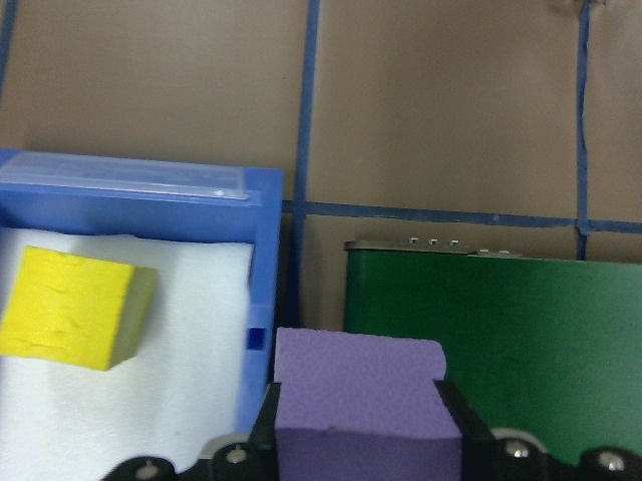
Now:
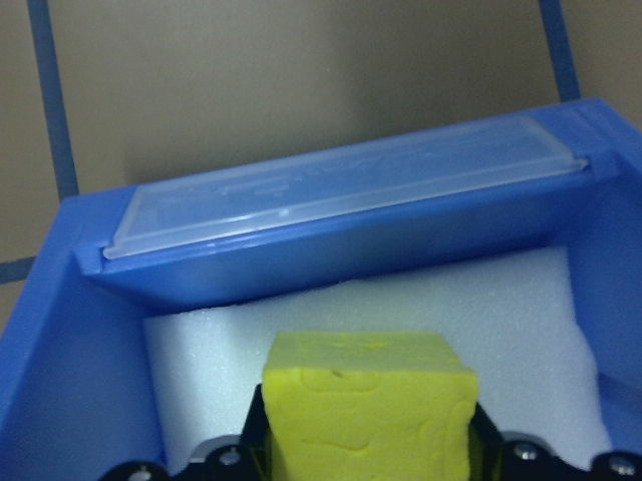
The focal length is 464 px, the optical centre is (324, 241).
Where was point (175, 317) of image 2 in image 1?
[19, 230]
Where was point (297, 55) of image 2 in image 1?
[150, 104]
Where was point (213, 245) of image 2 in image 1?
[47, 188]
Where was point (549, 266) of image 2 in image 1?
[242, 253]
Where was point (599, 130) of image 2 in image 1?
[264, 184]
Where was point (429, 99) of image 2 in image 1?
[220, 151]
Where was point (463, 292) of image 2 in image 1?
[192, 256]
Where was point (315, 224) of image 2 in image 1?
[102, 191]
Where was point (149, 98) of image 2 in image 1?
[51, 104]
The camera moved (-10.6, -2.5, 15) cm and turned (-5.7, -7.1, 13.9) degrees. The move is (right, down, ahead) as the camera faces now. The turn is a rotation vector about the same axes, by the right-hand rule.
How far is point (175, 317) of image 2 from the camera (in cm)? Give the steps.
Same point in image 1: (19, 230)
Lens distortion: small
With the camera's turn undone = (19, 230) rotated by (5.7, 7.1, -13.9) degrees = (96, 248)
Parallax in x = 96 - 175 = -79 px
Pixels from centre = 96 - 324 = -228 px
Depth = (focal length * move right - pixels from centre * move ahead) / parallax = (464 * (-10.6) - (-228) * 15) / (-79) = (-4918.4 - (-3420)) / (-79) = -1498.4 / (-79) = 19.0 cm
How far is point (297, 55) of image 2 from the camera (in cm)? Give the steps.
Same point in image 1: (150, 104)
Lens distortion: small
With the camera's turn undone = (150, 104) rotated by (5.7, 7.1, -13.9) degrees = (176, 99)
Parallax in x = 176 - 297 = -121 px
Pixels from centre = 176 - 324 = -148 px
Depth = (focal length * move right - pixels from centre * move ahead) / parallax = (464 * (-10.6) - (-148) * 15) / (-121) = (-4918.4 - (-2220)) / (-121) = -2698.4 / (-121) = 22.3 cm
